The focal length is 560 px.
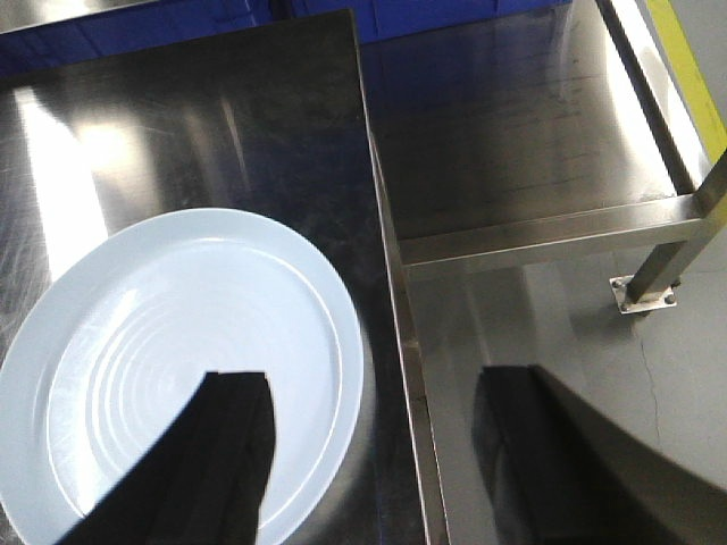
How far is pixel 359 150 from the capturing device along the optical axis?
34.0 centimetres

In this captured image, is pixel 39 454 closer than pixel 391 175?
Yes

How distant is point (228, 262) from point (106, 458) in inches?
4.43

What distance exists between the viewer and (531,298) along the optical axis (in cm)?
113.4

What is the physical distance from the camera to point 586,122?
2.700ft

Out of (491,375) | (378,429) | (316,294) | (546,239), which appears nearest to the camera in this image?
(491,375)

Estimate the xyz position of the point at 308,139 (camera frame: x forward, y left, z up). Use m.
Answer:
(0.350, 0.034, 0.072)

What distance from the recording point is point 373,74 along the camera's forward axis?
37.37 inches

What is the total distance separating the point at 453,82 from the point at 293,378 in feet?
2.41

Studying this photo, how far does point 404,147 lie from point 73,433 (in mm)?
667

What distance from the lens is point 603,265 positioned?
44.69 inches

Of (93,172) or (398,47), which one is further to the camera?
(398,47)

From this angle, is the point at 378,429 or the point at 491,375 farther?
the point at 378,429

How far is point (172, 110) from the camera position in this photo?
1.246 feet

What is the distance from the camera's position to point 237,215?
0.30m

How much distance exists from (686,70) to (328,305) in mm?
1281

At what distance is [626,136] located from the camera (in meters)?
0.80

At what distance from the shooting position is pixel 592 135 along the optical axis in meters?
0.81

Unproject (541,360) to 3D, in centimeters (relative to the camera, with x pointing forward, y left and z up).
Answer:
(107.2, -33.7, -20.1)

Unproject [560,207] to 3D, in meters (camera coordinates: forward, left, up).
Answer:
(0.762, -0.265, 0.063)

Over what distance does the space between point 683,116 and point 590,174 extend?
0.15m

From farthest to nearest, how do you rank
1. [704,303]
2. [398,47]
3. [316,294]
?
1. [704,303]
2. [398,47]
3. [316,294]

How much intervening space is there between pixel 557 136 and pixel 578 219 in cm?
15.4
